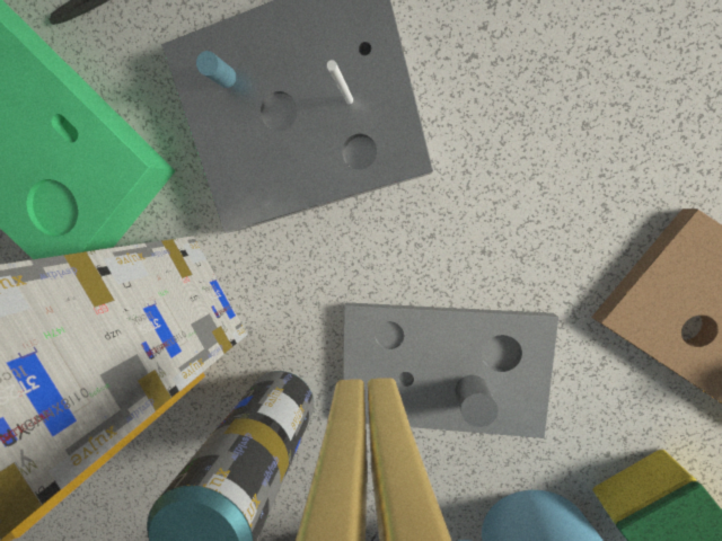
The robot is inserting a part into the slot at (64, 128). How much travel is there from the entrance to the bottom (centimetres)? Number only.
1

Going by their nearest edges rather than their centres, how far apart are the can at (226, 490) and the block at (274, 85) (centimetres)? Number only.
11

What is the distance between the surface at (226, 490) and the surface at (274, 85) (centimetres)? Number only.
23

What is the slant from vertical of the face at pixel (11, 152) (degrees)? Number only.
90

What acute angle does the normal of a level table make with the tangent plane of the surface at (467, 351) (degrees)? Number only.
90

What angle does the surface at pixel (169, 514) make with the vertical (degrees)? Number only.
90

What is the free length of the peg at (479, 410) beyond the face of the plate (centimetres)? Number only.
3

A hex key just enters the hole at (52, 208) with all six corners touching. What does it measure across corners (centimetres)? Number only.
4

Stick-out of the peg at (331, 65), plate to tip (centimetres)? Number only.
6

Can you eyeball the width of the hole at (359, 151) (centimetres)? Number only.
2

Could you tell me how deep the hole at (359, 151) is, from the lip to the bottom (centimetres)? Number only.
1

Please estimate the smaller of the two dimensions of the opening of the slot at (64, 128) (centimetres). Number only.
1

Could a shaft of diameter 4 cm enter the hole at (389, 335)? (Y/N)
N

